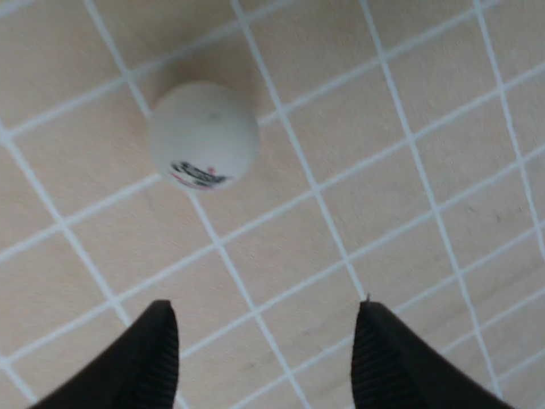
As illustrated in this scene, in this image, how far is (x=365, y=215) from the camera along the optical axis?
0.236 meters

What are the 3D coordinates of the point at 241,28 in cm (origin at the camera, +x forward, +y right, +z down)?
(20.0, -1.2, -6.9)

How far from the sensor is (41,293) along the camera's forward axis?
0.201 metres

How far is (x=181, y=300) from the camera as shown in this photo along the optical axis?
0.720 ft

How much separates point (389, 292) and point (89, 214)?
0.471 ft

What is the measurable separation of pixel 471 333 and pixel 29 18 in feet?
0.820

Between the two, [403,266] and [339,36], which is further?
[403,266]

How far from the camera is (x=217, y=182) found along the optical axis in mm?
176

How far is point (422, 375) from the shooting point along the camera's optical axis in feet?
0.274

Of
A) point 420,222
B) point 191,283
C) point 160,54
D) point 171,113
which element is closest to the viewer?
point 171,113

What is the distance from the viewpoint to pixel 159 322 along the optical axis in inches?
3.97

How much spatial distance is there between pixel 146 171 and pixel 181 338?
0.250 ft

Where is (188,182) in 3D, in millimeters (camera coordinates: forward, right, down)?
(175, -29, -8)

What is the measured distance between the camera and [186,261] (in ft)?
0.708

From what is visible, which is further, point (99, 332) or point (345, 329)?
point (345, 329)

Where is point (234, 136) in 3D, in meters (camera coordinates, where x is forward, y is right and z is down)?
(0.171, -0.013, -0.023)

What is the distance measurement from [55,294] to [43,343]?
2.2cm

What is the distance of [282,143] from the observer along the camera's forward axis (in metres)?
0.216

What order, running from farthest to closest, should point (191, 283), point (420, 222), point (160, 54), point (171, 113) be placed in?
point (420, 222), point (191, 283), point (160, 54), point (171, 113)

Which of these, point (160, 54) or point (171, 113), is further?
point (160, 54)

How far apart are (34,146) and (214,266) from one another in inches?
3.36

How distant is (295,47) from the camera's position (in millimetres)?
208
